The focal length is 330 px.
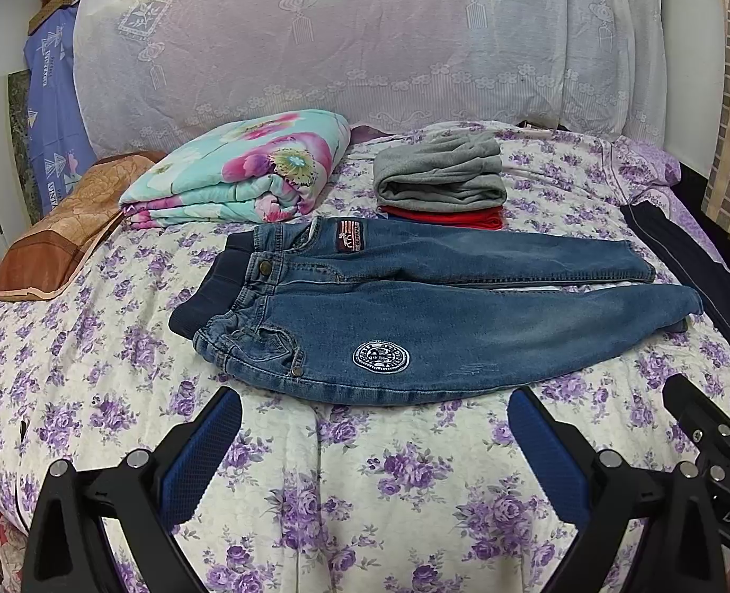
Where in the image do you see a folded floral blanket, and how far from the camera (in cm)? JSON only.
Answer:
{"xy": [239, 175], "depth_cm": 50.3}

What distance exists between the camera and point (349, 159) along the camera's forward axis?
30.31 inches

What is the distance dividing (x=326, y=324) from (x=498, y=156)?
40.7 centimetres

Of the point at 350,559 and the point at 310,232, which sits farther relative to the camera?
the point at 310,232

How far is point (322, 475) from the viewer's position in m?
0.23

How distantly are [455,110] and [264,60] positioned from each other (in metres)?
0.52

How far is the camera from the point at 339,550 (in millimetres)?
179

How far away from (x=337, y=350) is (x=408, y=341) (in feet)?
0.23

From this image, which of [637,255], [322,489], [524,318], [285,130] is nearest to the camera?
[322,489]

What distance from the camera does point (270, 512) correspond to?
0.19 metres

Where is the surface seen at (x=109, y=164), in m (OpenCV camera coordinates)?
(-0.732, -0.377, 0.663)

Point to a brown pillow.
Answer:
[59,228]

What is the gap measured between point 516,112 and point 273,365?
2.722 ft

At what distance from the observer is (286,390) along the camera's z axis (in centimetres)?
24.8

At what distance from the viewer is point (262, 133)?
24.51 inches

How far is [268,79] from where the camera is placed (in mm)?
707

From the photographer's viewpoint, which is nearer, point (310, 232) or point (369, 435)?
point (369, 435)

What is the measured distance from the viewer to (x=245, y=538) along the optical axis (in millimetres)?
177

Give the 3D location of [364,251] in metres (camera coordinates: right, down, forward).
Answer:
(-0.001, -0.057, 0.414)
